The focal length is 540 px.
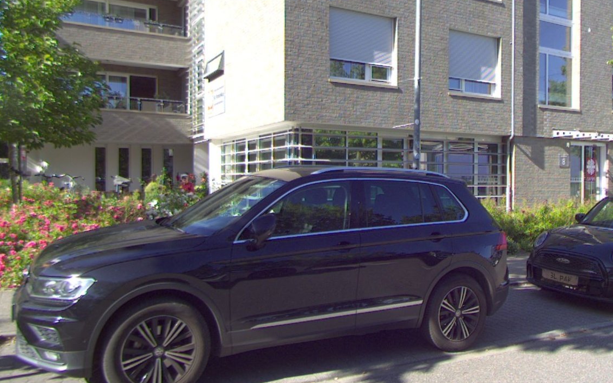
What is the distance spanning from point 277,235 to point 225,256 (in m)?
0.40

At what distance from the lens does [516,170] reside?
16492mm

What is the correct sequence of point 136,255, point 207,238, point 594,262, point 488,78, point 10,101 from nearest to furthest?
point 136,255 < point 207,238 < point 594,262 < point 10,101 < point 488,78

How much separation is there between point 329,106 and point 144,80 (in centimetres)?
1599

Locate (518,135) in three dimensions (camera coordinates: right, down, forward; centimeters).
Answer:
(677, -170, 1648)

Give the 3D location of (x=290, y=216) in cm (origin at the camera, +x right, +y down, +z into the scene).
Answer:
(-16, 26, 587)

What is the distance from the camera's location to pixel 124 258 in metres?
3.74

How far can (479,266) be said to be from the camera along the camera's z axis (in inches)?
196

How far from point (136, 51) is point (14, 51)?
1040 centimetres

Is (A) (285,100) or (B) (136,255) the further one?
(A) (285,100)

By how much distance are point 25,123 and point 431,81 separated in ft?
32.5

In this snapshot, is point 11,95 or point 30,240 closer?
point 30,240

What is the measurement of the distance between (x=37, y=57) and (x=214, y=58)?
7.71 m

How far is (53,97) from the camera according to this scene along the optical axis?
404 inches

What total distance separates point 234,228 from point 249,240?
0.50 feet

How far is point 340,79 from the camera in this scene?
13574mm

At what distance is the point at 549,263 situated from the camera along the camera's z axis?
6.73 metres

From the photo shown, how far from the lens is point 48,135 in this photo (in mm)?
10126

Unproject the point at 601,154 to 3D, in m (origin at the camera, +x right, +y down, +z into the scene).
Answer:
(10.70, -1.29, 18.45)

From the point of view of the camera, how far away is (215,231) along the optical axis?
4092 mm

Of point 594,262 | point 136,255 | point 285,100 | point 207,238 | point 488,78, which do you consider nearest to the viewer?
point 136,255

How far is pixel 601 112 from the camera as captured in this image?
18206mm

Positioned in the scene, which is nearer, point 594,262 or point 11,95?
point 594,262
